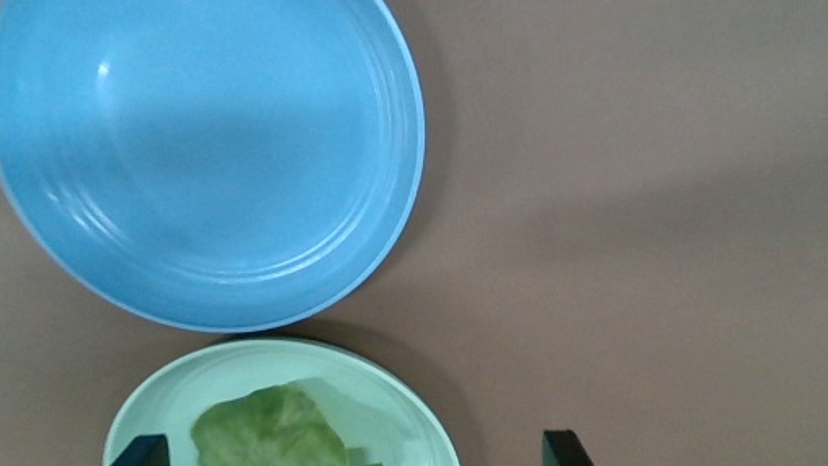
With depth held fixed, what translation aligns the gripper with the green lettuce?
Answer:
5.6 centimeters to the left; 8.9 centimeters down
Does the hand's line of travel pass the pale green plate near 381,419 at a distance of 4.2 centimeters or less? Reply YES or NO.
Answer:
NO
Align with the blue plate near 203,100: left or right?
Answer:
left
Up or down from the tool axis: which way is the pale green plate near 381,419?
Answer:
down
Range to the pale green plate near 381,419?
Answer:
34.2 centimeters
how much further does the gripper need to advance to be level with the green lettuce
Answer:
15.9 centimeters
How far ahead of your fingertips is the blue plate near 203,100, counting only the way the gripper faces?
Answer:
14.5 centimeters
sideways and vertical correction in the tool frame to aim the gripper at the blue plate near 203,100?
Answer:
8.0 centimeters to the left; 9.5 centimeters up
